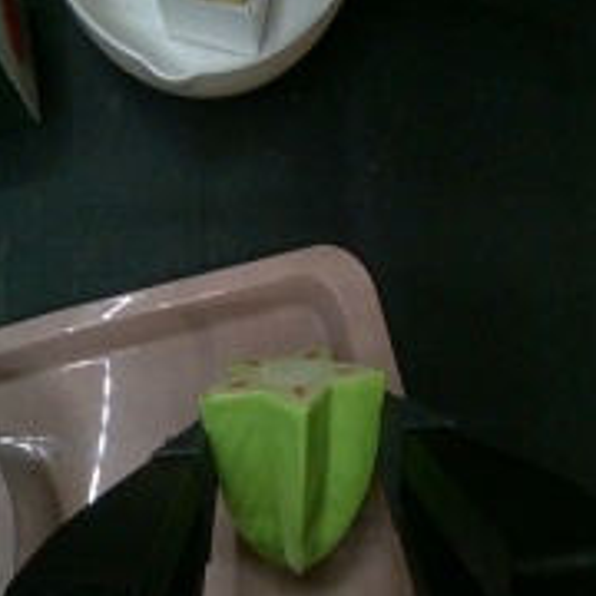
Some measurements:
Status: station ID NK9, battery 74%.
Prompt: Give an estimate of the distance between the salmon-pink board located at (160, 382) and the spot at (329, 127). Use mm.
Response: 94

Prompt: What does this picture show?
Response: A gripper holds a green, star-shaped piece of cut fruit, which looks like a starfruit, over a pink tray on a dark surface, with a white bowl holding a pale block-like item at the top.

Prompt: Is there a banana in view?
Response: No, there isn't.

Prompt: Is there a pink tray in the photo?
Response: Yes, a pink tray is in the lower part of the photo.

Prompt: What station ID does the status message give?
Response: The station ID is NK9.

